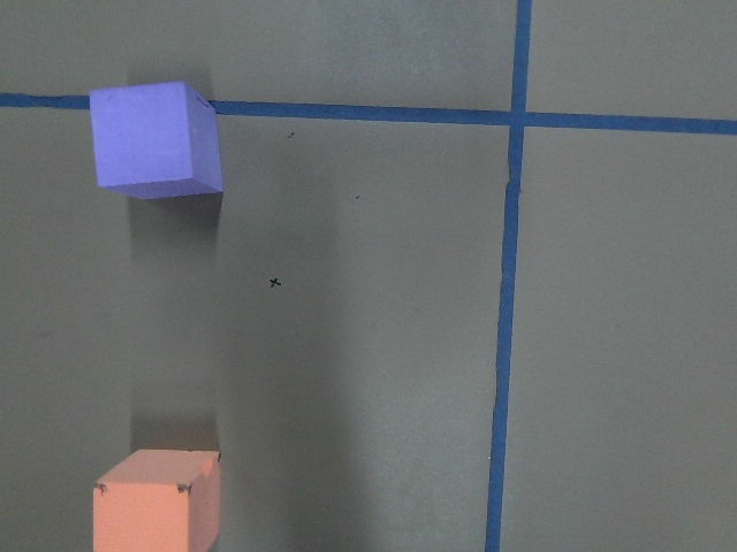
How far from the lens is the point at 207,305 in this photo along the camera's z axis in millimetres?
384

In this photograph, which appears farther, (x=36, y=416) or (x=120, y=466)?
(x=36, y=416)

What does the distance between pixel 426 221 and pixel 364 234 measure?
0.148 ft

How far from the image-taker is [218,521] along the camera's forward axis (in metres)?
0.383

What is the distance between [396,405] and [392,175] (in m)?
0.164

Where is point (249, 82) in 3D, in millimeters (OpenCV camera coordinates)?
(-86, -137, 380)

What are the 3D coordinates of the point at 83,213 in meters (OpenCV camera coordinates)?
(-0.208, -0.044, 0.386)

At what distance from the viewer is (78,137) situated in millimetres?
386

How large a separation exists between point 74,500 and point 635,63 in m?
0.511

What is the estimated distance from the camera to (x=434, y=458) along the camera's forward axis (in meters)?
0.380

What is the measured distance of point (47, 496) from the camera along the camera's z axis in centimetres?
39.1

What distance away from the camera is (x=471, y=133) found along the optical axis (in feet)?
1.232

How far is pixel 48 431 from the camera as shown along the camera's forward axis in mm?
390

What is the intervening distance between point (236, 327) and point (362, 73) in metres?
0.203

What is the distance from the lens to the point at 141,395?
38.7 centimetres

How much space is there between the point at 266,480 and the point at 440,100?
29.9 cm

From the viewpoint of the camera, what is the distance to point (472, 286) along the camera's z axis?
1.238 ft

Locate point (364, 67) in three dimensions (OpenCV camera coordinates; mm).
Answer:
(-4, -147, 377)

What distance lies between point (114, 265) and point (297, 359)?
150mm
